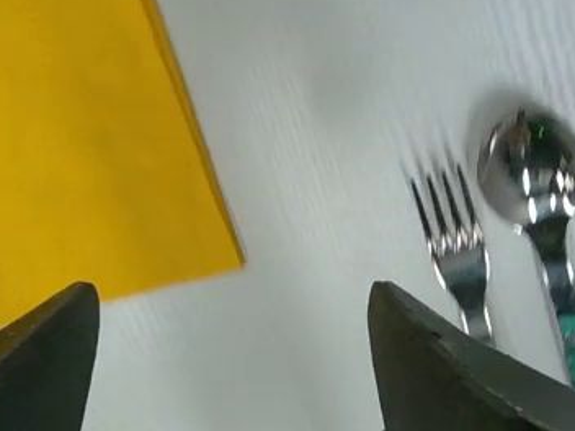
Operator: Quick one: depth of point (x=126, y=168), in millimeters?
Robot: Its depth is about 305 millimeters.
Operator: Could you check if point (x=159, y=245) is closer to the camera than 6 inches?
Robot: No
